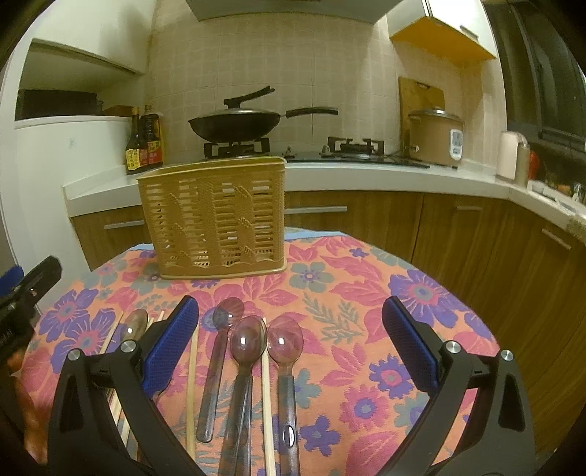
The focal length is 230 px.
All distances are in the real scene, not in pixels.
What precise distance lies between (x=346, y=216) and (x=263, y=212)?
29.6 centimetres

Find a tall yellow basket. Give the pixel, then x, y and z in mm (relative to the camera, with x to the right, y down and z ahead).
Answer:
(215, 220), at (-90, -21, 255)

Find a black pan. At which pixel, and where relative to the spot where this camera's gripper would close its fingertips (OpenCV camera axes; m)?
[237,123], offset (-0.157, -0.367, 0.446)

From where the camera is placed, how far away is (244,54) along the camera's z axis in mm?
757

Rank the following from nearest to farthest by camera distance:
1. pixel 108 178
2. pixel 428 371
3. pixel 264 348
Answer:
pixel 428 371 → pixel 264 348 → pixel 108 178

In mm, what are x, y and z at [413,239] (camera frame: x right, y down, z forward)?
(342, 4, 571)

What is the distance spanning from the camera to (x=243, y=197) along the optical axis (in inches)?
9.81

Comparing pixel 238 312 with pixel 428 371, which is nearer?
pixel 428 371

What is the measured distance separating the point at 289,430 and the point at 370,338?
0.119 m

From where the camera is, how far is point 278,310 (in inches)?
9.31

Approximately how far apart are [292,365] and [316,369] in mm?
21

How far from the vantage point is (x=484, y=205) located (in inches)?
21.40

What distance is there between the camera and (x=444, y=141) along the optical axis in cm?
69.2

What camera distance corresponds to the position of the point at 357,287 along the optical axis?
0.888ft

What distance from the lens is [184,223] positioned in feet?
0.823

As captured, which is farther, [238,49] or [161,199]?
[238,49]

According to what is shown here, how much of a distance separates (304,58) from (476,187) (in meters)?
0.893

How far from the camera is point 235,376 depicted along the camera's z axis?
0.525 ft

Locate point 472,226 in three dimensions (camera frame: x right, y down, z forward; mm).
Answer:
(605, -40, 575)
